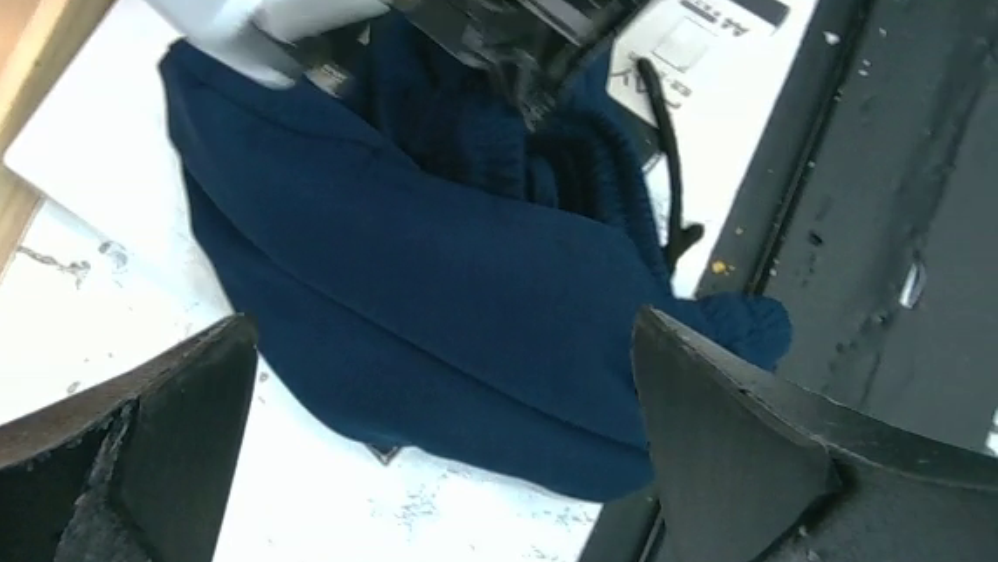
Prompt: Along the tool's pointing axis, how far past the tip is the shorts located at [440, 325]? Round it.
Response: 6 centimetres.

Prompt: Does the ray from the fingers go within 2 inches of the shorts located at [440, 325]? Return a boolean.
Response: False

